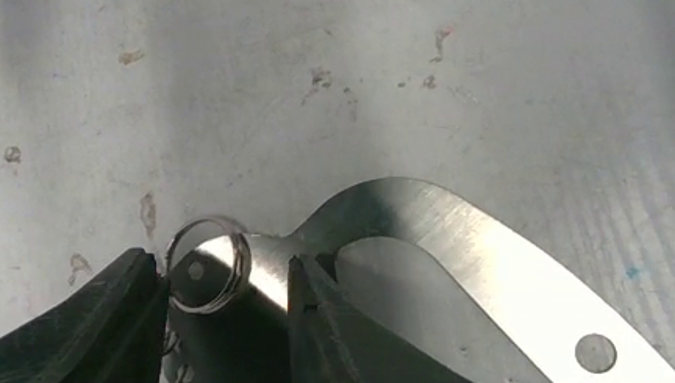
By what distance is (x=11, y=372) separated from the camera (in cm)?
7.6

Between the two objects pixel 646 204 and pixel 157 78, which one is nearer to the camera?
pixel 646 204

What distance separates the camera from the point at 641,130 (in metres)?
0.15

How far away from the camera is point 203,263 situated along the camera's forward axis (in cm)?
16.1

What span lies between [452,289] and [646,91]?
59 millimetres

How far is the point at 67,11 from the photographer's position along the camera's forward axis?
0.582ft

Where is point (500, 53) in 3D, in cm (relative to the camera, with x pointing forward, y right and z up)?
(15.8, 3.6, 3.1)

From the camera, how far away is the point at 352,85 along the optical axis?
0.16 metres

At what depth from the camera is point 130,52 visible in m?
0.17

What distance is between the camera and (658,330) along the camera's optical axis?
0.483 ft

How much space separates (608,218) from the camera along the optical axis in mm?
151

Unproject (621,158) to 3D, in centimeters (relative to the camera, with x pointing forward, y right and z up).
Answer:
(15.2, 5.9, 0.7)

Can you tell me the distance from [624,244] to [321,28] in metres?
0.08

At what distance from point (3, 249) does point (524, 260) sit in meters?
0.13

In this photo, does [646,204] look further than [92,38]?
No

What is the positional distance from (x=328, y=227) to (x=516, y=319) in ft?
0.15

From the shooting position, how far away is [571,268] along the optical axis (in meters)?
0.15

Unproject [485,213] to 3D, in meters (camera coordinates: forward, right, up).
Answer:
(0.155, 0.032, -0.005)

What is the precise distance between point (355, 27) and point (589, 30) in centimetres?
5.1
